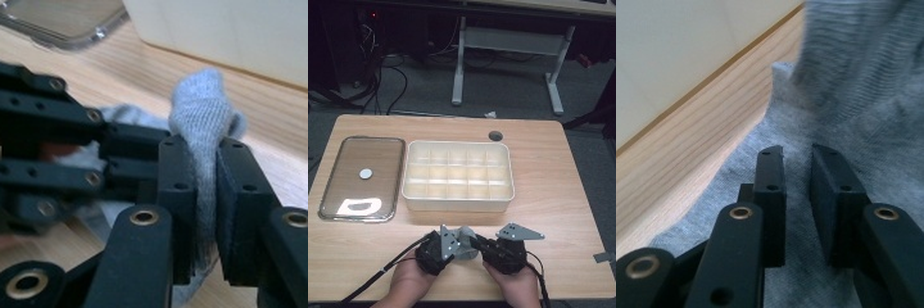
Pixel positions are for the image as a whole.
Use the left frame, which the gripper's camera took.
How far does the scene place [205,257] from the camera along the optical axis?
91 mm

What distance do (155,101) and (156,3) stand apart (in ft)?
0.21

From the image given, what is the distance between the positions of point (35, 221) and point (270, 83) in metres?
0.15

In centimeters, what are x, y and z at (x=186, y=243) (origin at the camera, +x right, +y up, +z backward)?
(0.8, -2.0, -7.8)

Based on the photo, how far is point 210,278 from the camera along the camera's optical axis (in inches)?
5.70

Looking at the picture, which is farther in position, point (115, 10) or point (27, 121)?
point (115, 10)

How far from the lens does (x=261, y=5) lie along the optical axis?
166 mm

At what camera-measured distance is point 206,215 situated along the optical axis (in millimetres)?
92

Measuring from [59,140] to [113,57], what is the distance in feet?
0.46

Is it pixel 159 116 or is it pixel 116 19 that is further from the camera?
pixel 116 19

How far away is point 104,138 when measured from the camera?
0.16m

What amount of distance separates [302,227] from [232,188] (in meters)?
0.02

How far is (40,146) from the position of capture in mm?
163

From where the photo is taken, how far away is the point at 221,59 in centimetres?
22.0

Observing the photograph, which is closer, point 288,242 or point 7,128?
point 288,242

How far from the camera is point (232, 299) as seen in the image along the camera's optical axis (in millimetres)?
136

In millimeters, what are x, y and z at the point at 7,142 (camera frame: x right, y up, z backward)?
(-63, 5, -152)

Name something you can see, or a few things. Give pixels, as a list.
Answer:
- sock (202, 101)
